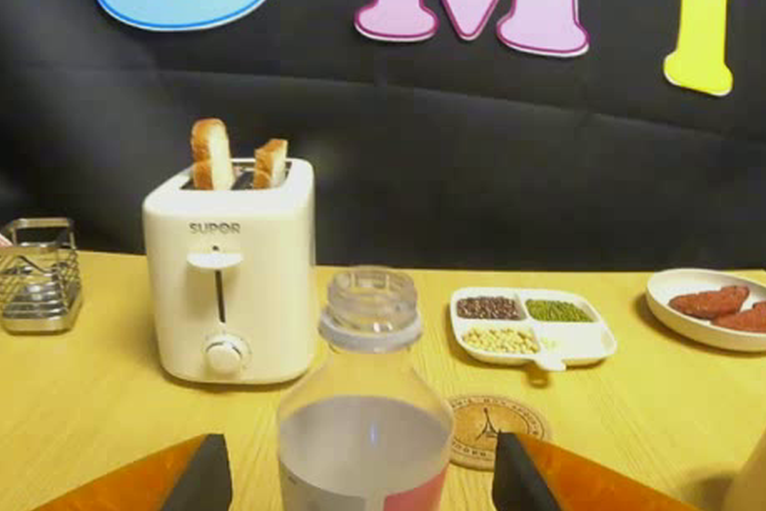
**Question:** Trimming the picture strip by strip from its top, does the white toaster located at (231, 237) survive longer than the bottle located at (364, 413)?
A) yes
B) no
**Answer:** B) no

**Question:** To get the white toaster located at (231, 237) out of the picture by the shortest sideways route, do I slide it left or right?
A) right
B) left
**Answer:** B) left

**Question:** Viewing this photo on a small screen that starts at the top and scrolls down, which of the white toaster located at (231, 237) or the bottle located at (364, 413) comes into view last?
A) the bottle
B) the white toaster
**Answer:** A) the bottle

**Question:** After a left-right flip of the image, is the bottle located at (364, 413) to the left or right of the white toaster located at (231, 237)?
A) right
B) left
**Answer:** B) left

